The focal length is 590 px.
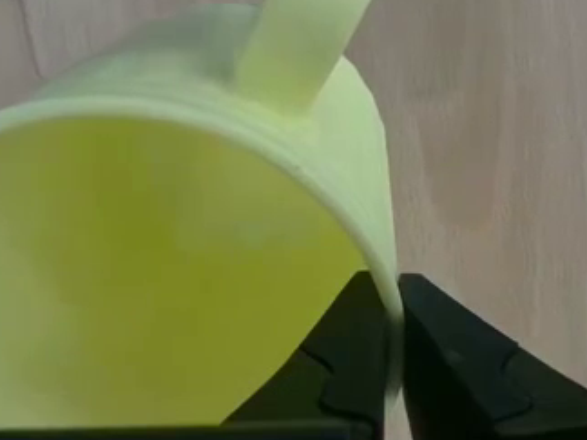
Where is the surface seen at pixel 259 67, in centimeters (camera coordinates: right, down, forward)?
(-0.5, -2.3, 8.8)

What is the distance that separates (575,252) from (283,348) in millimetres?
107

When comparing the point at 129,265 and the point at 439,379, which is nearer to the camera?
the point at 439,379

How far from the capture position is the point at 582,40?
0.595 feet

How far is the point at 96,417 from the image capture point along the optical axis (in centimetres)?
12.3

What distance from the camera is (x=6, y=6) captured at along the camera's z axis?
35.3 cm

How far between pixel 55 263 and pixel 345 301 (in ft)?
0.229

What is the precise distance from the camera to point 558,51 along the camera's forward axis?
0.182 meters

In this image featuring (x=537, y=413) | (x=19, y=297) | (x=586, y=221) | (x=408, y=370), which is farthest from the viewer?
(x=586, y=221)

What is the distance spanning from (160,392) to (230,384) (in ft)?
0.049

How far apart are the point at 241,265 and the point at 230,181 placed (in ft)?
0.067

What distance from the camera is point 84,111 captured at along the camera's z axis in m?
0.081

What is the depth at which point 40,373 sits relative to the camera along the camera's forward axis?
0.122 m

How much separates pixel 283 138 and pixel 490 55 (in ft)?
0.413

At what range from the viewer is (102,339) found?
5.26 inches

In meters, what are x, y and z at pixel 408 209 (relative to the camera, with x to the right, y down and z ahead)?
(0.037, -0.004, 0.189)

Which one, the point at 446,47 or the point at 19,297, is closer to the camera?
the point at 19,297

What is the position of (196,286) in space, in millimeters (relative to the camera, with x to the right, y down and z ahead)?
(-23, 16, 147)

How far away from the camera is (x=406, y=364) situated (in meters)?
0.094

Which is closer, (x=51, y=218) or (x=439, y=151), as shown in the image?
(x=51, y=218)

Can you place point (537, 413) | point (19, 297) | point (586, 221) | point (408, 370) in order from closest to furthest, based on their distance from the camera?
point (537, 413)
point (408, 370)
point (19, 297)
point (586, 221)

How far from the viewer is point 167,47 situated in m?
0.102

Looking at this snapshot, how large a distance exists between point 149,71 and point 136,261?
0.209ft
